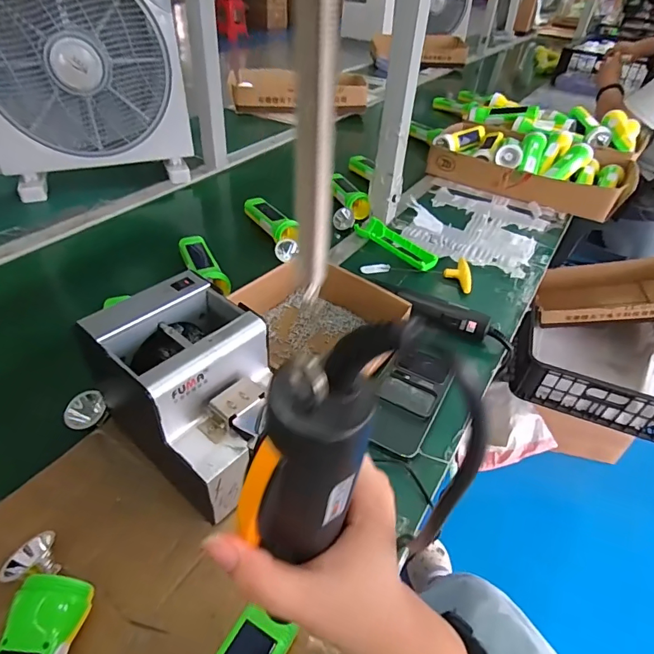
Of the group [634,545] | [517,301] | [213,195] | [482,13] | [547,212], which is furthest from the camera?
[482,13]

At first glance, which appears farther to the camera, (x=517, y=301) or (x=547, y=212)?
(x=547, y=212)

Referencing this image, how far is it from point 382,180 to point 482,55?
187.8cm

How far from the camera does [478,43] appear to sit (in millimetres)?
2180

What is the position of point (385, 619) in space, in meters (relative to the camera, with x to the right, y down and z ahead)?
(0.028, 0.141, 0.213)

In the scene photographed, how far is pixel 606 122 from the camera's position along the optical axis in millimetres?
1041

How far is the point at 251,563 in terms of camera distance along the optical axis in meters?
0.177

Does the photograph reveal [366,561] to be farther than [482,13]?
No

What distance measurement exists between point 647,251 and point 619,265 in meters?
0.353

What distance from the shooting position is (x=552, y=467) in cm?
151.5

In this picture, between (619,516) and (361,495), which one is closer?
(361,495)

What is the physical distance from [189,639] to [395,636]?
21.6 centimetres

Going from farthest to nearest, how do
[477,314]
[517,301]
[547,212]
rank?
[547,212], [517,301], [477,314]

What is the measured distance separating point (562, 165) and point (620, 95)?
67.4cm

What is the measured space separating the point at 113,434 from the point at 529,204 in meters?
0.888

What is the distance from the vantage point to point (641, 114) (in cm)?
128.8

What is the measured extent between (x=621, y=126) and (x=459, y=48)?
1.193 m

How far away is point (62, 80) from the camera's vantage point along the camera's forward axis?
0.804 meters

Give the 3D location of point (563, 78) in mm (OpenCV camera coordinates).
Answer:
(931, -977, 1740)

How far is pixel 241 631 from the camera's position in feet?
1.071

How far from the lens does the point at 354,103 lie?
4.473ft

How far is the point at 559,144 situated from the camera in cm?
100.2

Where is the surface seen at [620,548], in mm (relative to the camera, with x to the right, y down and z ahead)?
(881, 664, 1326)
